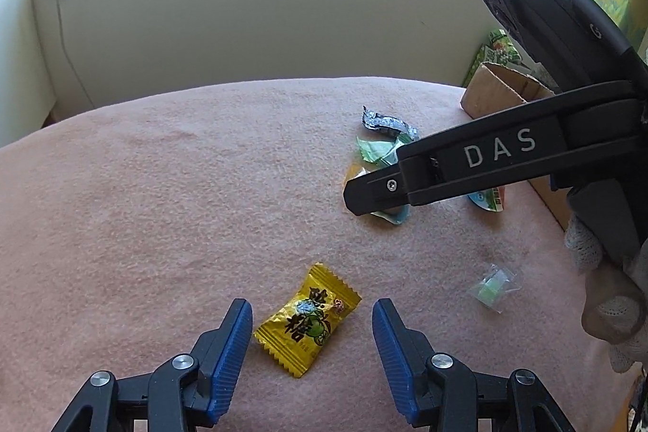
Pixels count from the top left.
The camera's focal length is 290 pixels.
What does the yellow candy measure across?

About 2.3 centimeters, judging by the image.

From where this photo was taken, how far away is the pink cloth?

13.5 centimeters.

